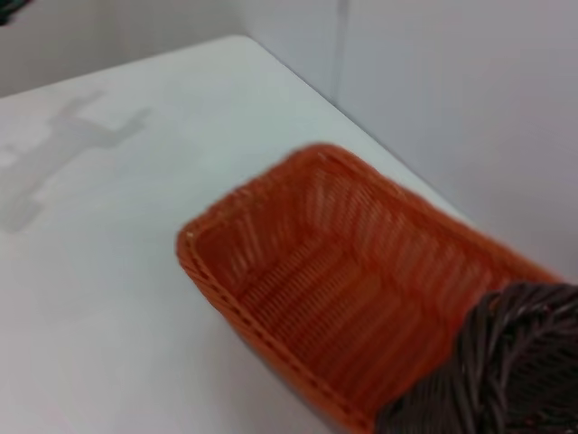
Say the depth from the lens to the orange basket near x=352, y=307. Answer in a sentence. Its depth is about 538 millimeters.
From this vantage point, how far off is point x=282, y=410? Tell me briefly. 463 millimeters, roughly.
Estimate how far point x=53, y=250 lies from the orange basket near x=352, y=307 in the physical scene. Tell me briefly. About 308 millimeters.
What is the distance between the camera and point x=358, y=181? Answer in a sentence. The depth is 562 millimeters.
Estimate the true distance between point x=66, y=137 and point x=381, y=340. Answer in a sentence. It's about 455 millimeters.
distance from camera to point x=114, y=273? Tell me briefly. Close to 547 millimeters.
